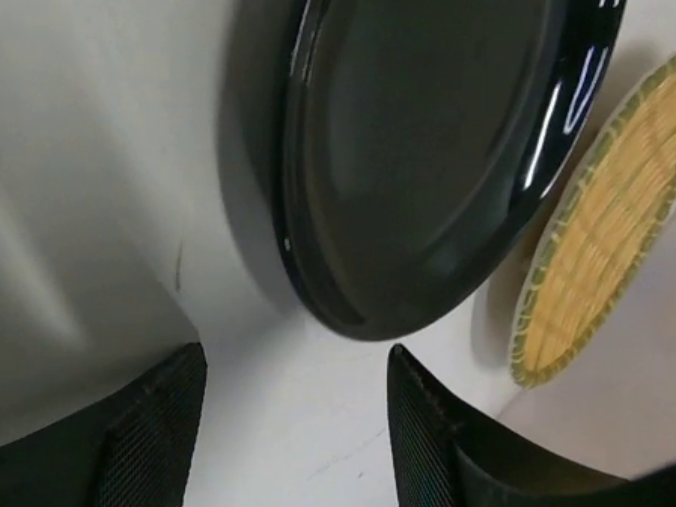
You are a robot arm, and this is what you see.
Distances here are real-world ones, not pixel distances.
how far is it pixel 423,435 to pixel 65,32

~85 mm

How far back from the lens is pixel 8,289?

~103 mm

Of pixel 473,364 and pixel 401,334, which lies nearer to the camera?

pixel 401,334

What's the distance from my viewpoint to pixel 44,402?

~119 mm

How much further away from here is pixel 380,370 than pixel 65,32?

~133 mm

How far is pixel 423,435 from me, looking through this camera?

~90 mm

